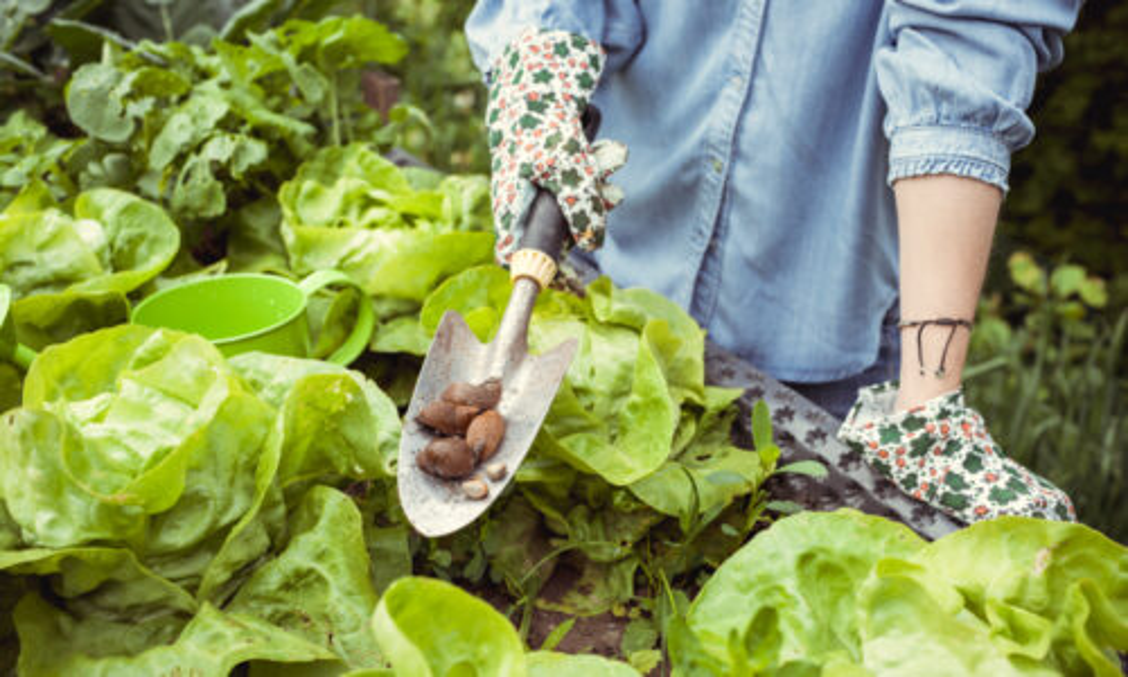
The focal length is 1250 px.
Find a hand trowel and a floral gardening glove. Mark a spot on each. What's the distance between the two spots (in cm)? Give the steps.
Hand trowel: at (479, 368), depth: about 79.6 cm
Floral gardening glove: at (549, 136), depth: about 86.3 cm
Gap across the image: about 16.4 cm
Depth gap = 86.3 - 79.6 = 6.7 cm
Distance = sqrt(gap across the image^2 + depth gap^2) = sqrt(16.4^2 + 6.7^2) = 17.7 cm
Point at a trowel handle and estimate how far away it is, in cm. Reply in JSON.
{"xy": [547, 224], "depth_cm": 83.8}
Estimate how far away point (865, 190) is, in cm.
96.6
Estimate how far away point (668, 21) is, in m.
0.973
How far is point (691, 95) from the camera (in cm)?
99.3
